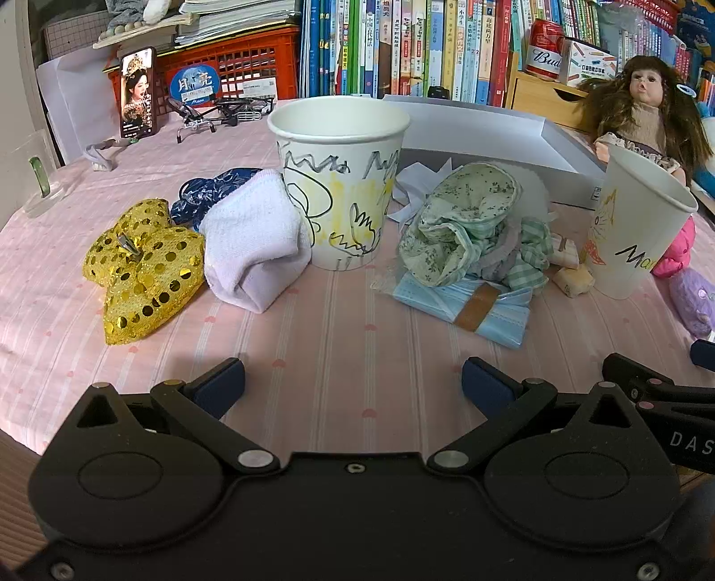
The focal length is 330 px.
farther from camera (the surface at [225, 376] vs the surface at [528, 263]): the surface at [528, 263]
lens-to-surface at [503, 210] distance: 15 centimeters
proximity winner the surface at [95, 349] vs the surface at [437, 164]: the surface at [95, 349]
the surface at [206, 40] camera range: 39 centimeters
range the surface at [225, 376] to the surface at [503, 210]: 15 centimeters
